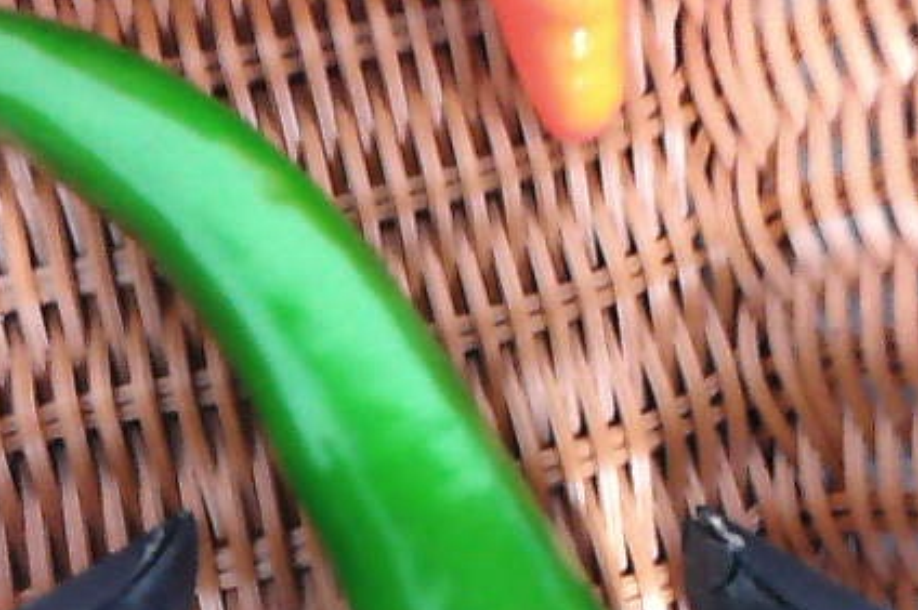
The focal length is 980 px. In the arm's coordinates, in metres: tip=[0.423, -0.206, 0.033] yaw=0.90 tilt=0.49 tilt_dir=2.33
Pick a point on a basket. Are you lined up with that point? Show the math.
Basket: at (860, 258)
Where the gripper would land: (442, 543)
Offset right in the image ≈ 0.060 m
Offset up in the image ≈ 0.040 m
Image right, in the arm's axes = (cos(yaw), sin(yaw)) = (cos(0.90), sin(0.90)) = (0.622, 0.783)
Image up, in the arm's axes = (-sin(yaw), cos(yaw)) = (-0.783, 0.622)
Move = offset right · image right + offset up · image up = 0.060 · (0.622, 0.783) + 0.040 · (-0.783, 0.622) = (0.006, 0.072) m
Goal = tip + move = (0.423, -0.206) + (0.006, 0.072) = (0.429, -0.134) m
Length of the move = √(0.006² + 0.072²) = 0.072 m
Lined up (within 0.02 m)? 0.072 ≥ 0.02, so no
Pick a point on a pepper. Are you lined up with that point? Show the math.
Pepper: at (364, 453)
Where the gripper would land: (442, 543)
Offset right in the image ≈ -0.010 m
Offset up in the image ≈ 0.013 m
Image right, in the arm's axes = (cos(yaw), sin(yaw)) = (cos(0.90), sin(0.90)) = (0.622, 0.783)
Image up, in the arm's axes = (-sin(yaw), cos(yaw)) = (-0.783, 0.622)
Move = offset right · image right + offset up · image up = -0.010 · (0.622, 0.783) + 0.013 · (-0.783, 0.622) = (-0.016, 0.000) m
Goal = tip + move = (0.423, -0.206) + (-0.016, 0.000) = (0.407, -0.206) m
Length of the move = √((-0.016)² + 0.000²) = 0.016 m
Lined up (within 0.02 m)? 0.016 < 0.02, so yes
